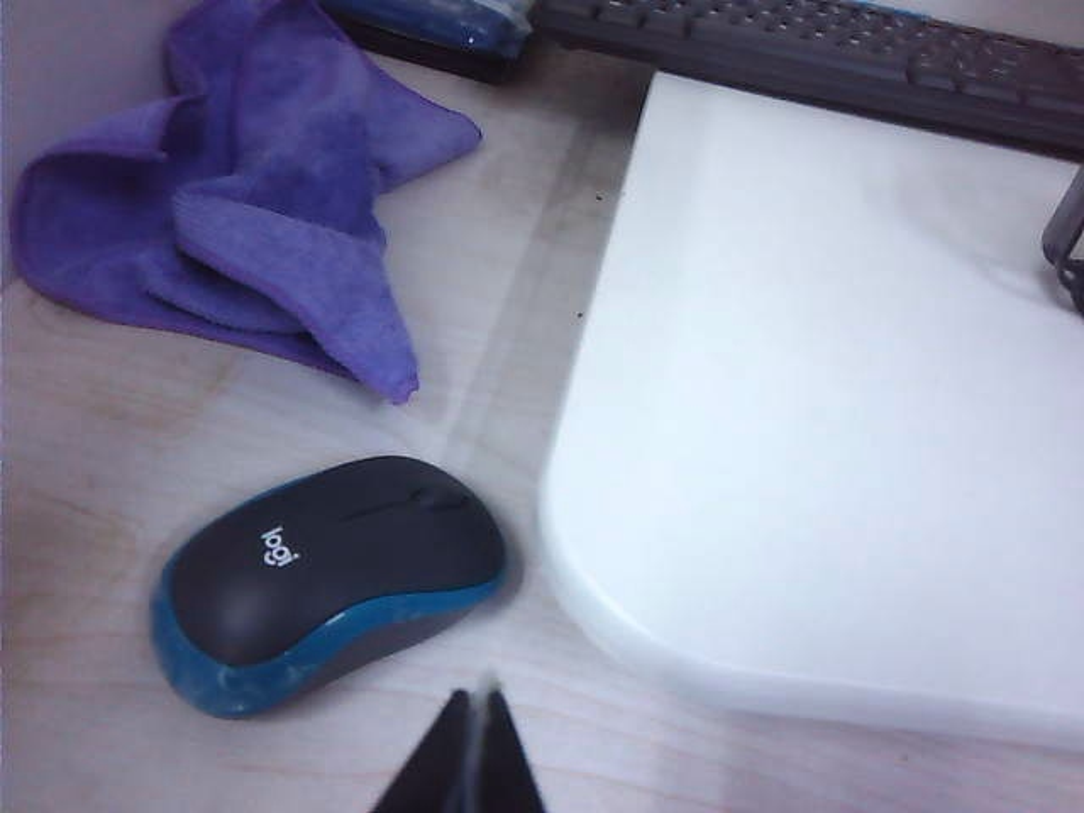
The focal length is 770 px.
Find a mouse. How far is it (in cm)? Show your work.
Location: (331, 581)
Edge pixels: (280, 486), (363, 664)
Size in pixels = √((363 − 280)² + (664 − 486)²) = 196 px
Real size ≈ 5.5 cm
Distance from the camera = focal length × real size / size in pixels = 770 × 5.5 / 196 = 21.6 cm
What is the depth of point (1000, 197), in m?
0.357
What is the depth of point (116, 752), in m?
0.193
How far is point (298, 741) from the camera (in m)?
0.201
